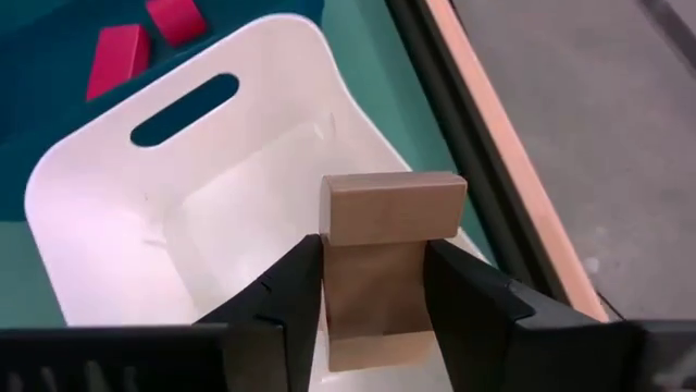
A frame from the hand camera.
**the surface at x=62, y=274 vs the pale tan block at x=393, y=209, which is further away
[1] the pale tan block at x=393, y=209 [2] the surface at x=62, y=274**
2

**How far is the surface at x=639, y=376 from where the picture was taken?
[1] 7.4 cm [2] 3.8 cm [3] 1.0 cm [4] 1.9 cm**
2

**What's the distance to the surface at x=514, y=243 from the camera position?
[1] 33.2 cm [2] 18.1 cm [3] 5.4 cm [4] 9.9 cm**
2

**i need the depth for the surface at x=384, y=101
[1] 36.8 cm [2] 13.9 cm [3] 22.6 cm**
3

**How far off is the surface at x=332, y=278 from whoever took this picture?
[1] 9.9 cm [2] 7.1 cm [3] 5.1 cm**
1

